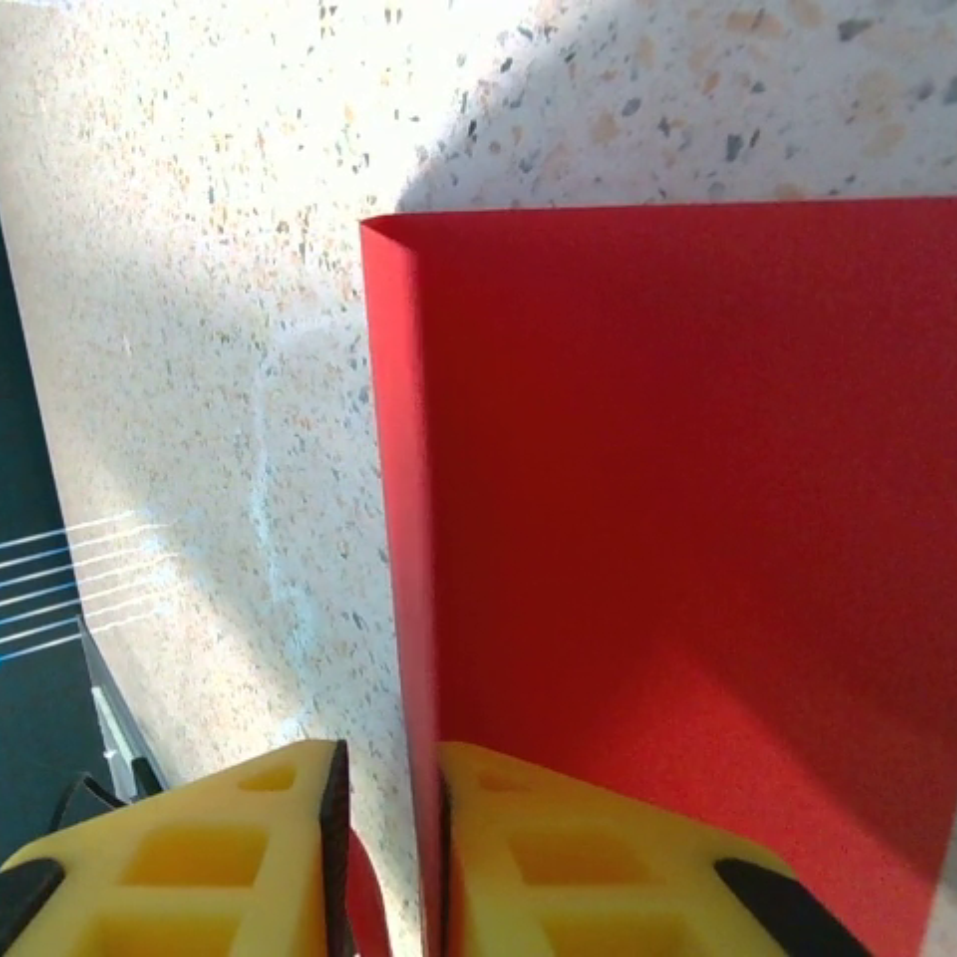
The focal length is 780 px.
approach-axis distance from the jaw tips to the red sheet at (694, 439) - 13 mm
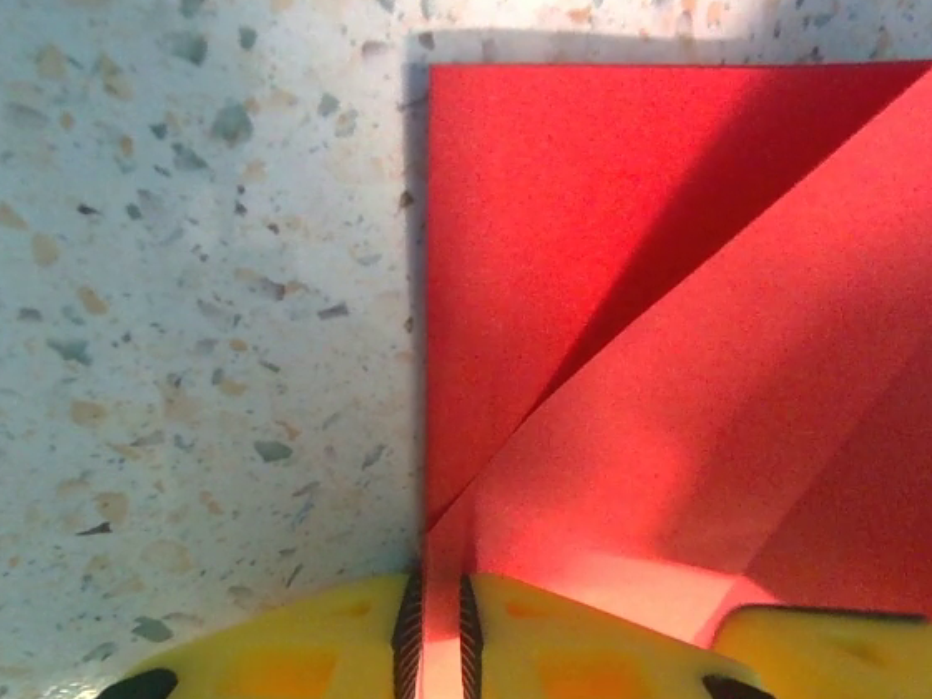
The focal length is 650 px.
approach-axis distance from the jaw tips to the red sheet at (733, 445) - 9 mm
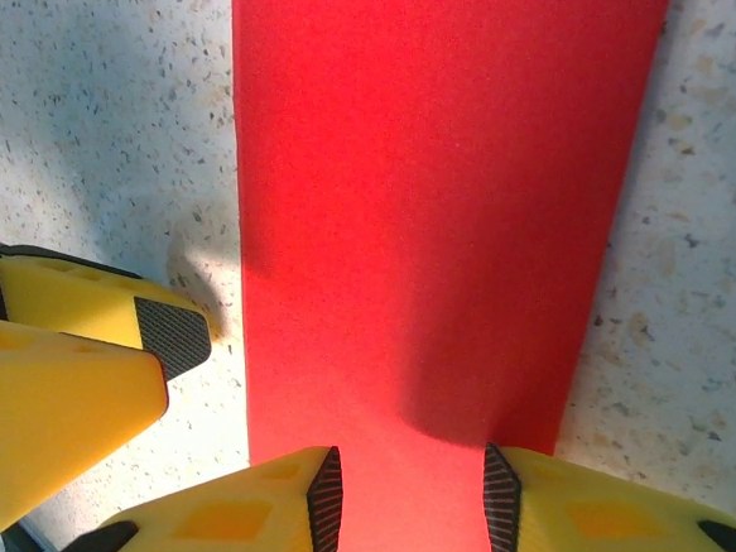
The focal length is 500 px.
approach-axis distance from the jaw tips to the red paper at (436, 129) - 29 mm
